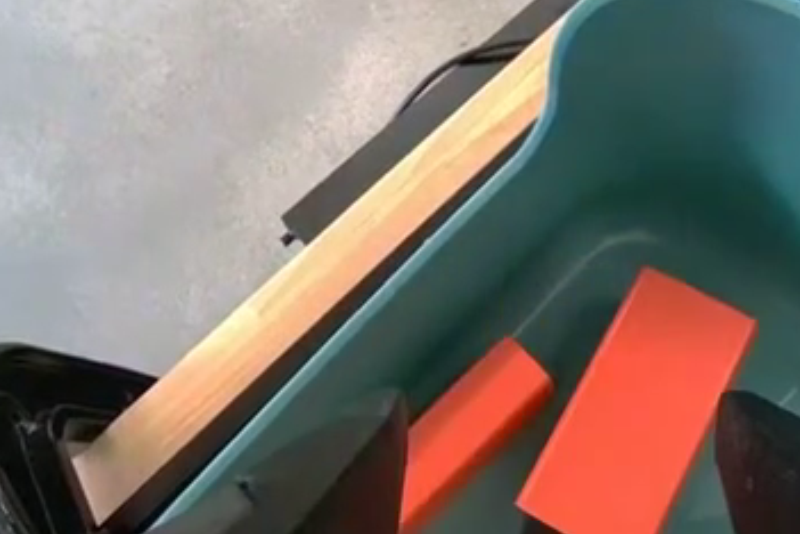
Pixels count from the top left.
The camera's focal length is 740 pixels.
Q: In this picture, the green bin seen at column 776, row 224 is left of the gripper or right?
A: Right
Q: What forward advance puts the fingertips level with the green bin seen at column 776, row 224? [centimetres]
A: 7.6 cm
